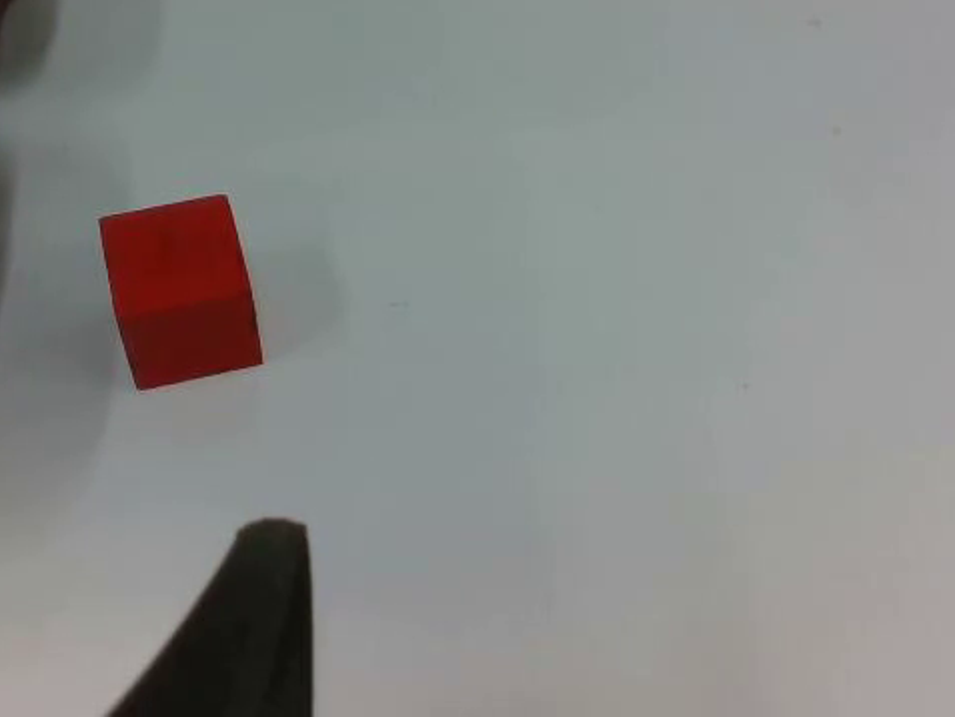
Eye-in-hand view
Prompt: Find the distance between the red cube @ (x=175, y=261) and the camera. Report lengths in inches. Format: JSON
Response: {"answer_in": 17.4}

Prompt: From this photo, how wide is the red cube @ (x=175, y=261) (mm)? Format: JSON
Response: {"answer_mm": 47}

